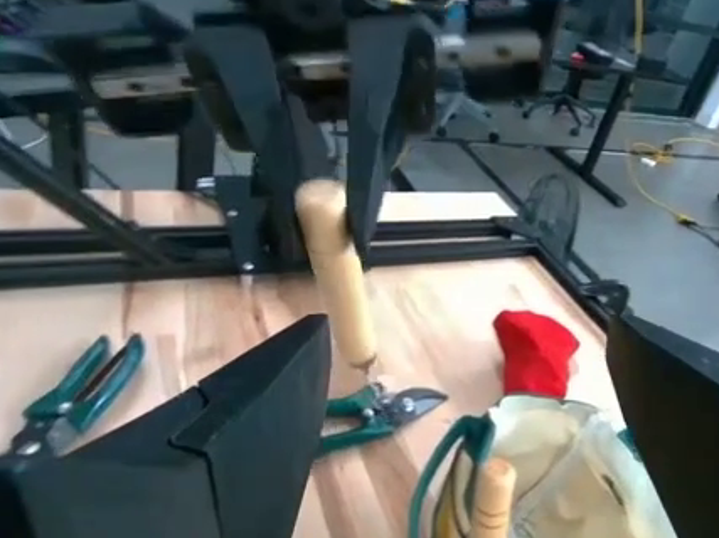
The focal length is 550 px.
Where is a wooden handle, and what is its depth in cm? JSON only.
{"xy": [322, 195], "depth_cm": 17.0}
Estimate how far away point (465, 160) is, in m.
3.433
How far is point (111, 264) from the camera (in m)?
0.560
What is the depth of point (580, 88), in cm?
460.4
